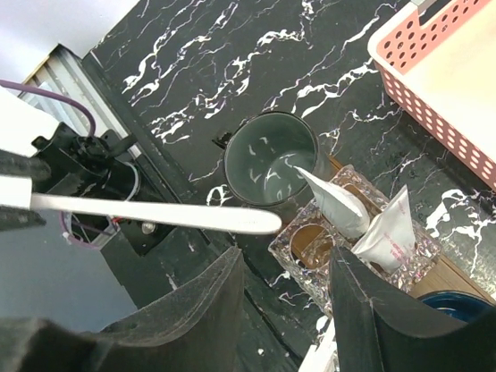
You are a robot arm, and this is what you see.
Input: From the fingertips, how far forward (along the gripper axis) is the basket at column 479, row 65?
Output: Counting only the direction the gripper points, the basket at column 479, row 65 is ahead of the jaw tips by 29.7 centimetres.
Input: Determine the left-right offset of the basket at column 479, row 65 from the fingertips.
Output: In the left-right direction, the basket at column 479, row 65 is displaced from the claw by 21.4 centimetres right.
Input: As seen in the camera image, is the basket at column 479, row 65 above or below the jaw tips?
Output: The basket at column 479, row 65 appears above the jaw tips in the camera image.
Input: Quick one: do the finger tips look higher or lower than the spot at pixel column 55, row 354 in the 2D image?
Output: In the 2D image, the finger tips appear higher than the spot at pixel column 55, row 354.
